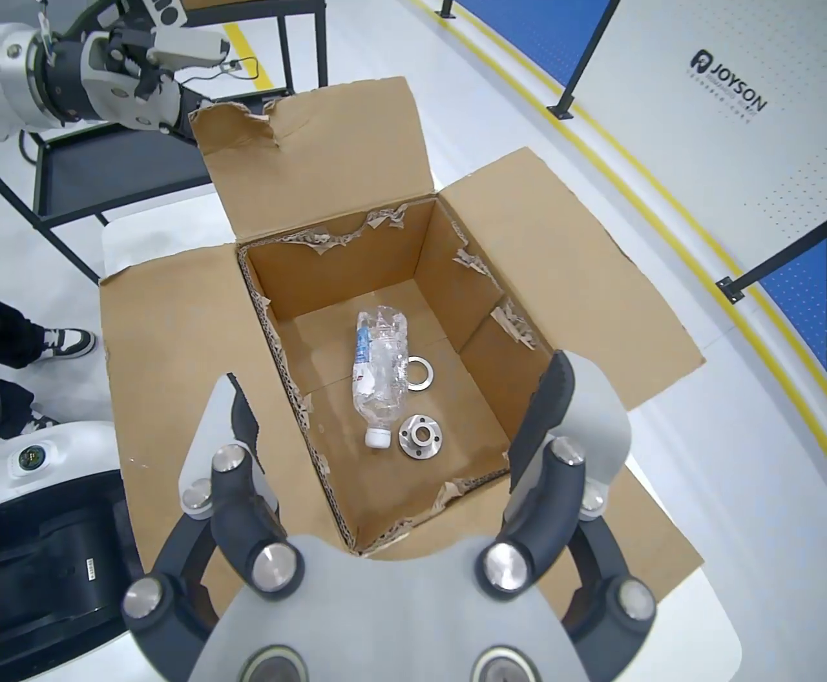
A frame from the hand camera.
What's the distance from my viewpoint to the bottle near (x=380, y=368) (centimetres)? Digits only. 37.3
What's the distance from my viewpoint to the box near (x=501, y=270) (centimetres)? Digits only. 32.4
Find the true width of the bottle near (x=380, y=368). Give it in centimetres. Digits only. 6.5
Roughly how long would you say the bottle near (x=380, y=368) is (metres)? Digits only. 0.175
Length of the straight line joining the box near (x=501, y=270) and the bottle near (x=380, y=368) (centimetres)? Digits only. 17.5
